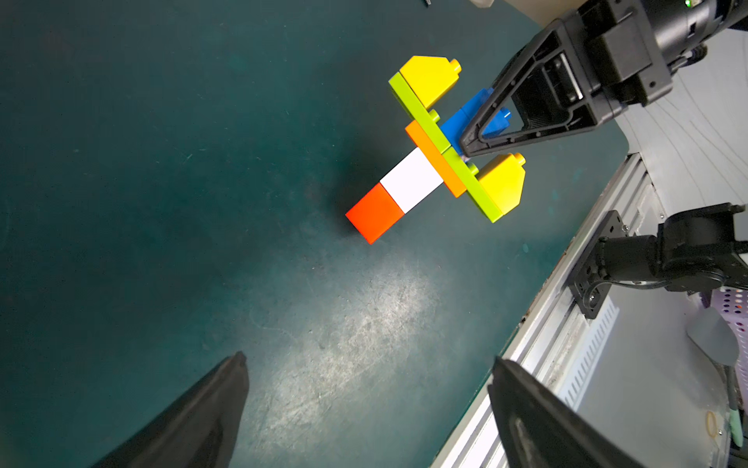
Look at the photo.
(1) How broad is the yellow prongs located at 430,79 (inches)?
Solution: 1.2 inches
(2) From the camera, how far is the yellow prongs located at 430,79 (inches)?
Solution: 7.0 inches
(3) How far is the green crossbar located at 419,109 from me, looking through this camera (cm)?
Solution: 18.1 centimetres
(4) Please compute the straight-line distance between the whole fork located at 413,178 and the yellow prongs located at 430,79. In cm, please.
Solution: 6.4 centimetres
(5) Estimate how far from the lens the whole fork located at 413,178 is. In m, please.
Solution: 0.200 metres
